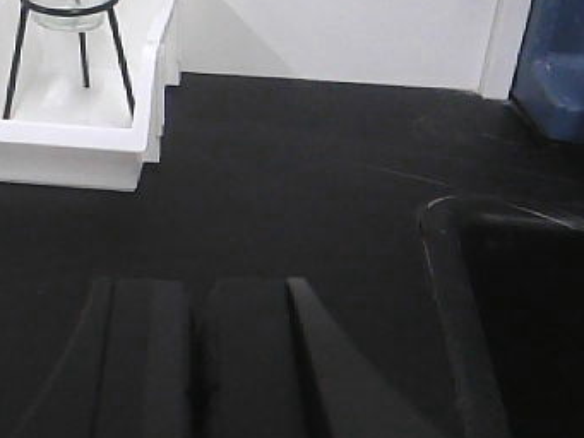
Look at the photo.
lens-to-spot at [226, 144] distance: 731 mm
viewer distance to the spot at [500, 252]: 677 mm
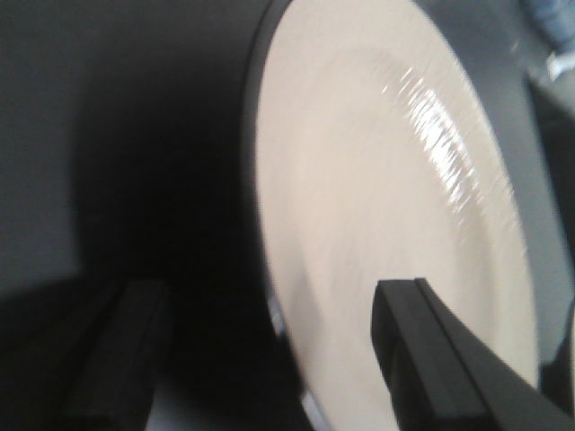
lens-to-spot at [473, 344] distance: 83 mm
viewer distance to the spot at [57, 68]: 123 mm
